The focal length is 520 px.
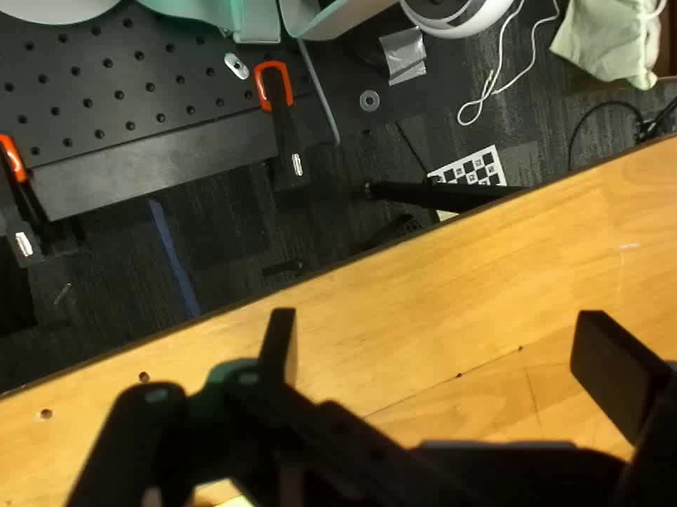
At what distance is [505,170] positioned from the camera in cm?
159.3

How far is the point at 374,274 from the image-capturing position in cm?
46.3

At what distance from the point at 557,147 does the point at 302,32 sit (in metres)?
1.414

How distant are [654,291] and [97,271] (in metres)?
1.277

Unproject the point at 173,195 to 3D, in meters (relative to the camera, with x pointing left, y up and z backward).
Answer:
(0.444, 0.157, -1.392)

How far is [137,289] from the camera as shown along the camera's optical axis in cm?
140.1

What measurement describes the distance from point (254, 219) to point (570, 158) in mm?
1007

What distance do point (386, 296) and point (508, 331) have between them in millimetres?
131

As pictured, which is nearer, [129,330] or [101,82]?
[101,82]

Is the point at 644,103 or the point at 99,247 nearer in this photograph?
the point at 99,247

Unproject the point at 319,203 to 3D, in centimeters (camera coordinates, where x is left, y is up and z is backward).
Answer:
(5.5, 14.4, -147.8)

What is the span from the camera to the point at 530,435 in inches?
20.66

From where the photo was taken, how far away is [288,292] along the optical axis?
44.9 cm

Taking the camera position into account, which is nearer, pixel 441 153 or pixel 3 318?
pixel 3 318

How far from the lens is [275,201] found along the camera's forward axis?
1.451 metres

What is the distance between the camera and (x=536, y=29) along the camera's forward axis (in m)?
1.540

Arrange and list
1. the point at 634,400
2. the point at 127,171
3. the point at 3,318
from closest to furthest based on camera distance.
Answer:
the point at 634,400 → the point at 127,171 → the point at 3,318

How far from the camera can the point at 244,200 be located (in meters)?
1.433

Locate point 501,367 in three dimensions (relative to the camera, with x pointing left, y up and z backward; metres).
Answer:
(-0.159, -0.112, -0.505)

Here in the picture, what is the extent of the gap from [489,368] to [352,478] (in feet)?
1.491

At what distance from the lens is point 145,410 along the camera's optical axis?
10.2cm

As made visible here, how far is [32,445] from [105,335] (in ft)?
3.458

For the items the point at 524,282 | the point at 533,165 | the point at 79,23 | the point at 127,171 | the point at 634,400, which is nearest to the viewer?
the point at 634,400
